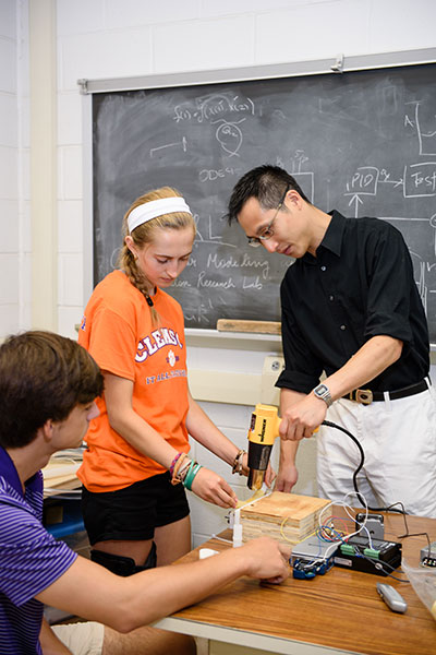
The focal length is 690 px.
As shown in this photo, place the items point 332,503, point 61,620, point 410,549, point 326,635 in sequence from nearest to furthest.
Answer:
point 326,635 → point 410,549 → point 332,503 → point 61,620

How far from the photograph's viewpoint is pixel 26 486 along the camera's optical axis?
1473 millimetres

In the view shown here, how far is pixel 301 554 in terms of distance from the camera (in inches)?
61.1

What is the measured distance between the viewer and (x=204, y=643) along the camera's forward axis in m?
2.56

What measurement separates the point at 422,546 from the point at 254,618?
1.87 ft

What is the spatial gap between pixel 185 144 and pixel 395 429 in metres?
1.63

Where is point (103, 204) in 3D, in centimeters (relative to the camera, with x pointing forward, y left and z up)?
(326, 55, 58)

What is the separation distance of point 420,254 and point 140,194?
4.27 ft

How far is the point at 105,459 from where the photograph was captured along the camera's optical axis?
6.40ft

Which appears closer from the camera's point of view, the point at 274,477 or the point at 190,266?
the point at 274,477

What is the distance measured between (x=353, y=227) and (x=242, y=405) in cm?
110

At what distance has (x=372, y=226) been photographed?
2207 mm

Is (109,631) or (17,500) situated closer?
(17,500)

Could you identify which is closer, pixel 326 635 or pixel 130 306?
pixel 326 635

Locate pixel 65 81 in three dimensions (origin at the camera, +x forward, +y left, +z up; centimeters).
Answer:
(329, 73, 117)

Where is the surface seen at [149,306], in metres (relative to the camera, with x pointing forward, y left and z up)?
(2.01, 0.20, 0.06)

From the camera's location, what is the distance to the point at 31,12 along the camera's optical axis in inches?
130

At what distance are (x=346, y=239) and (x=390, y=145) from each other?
28.1 inches

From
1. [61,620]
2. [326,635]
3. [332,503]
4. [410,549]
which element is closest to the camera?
[326,635]

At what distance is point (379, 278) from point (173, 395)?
27.9 inches

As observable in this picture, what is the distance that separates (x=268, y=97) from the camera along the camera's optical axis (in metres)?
2.88

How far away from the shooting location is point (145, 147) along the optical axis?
3160mm

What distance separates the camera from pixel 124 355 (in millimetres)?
1853
